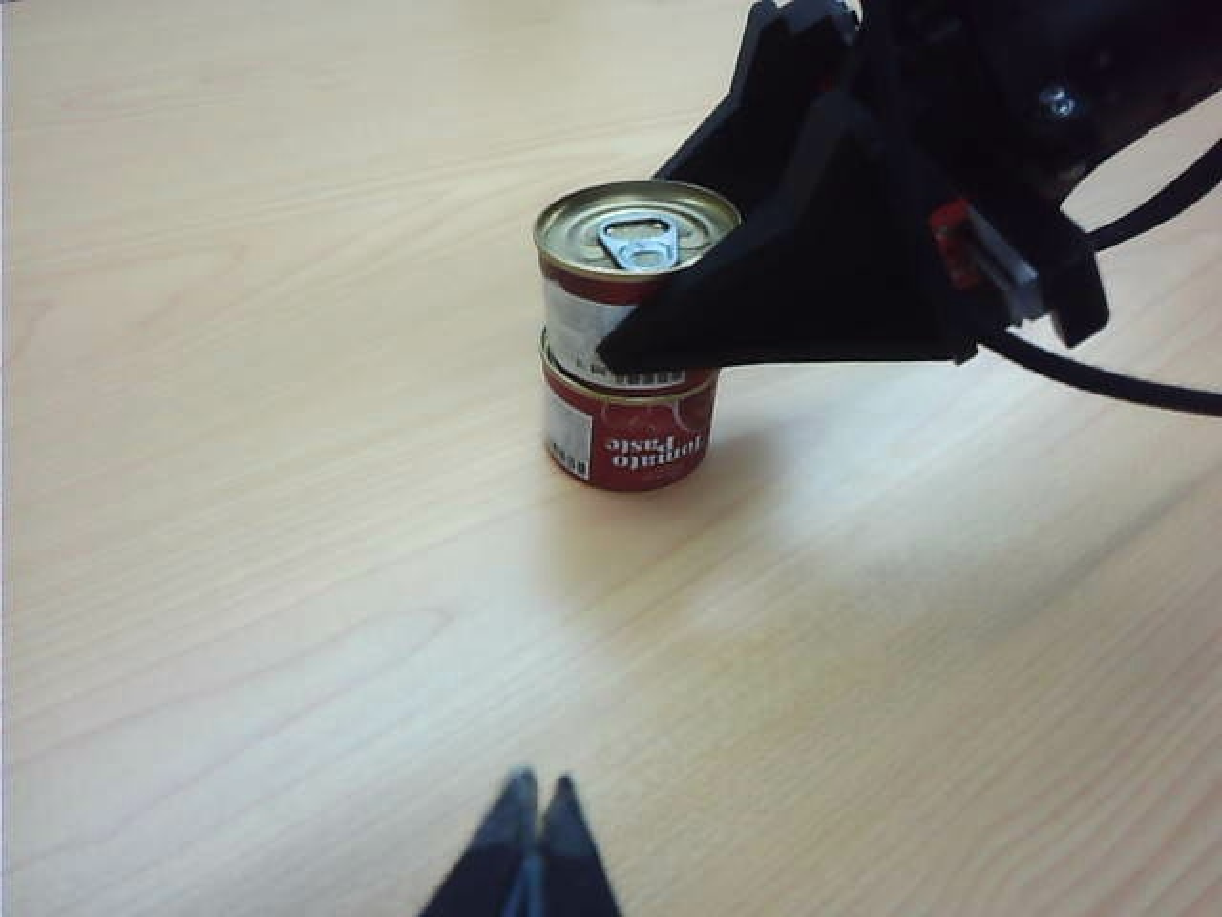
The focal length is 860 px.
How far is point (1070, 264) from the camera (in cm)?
16.7
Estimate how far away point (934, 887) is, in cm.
17.9
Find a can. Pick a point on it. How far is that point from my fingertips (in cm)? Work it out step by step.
Where the fingertips would meet: at (542, 808), depth ≈ 9.5 cm
Can: at (613, 440), depth ≈ 24.4 cm
Ahead = object depth - fingertip depth = 24.4 - 9.5 = 14.9 cm
Right of the fingertips ≈ 0.5 cm
Down from the fingertips ≈ -4.4 cm
Straight-line distance = sqrt(ahead^2 + right^2 + down^2) = sqrt(14.9^2 + 0.5^2 + (-4.4)^2) = 15.5 cm
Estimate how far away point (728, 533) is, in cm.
24.8
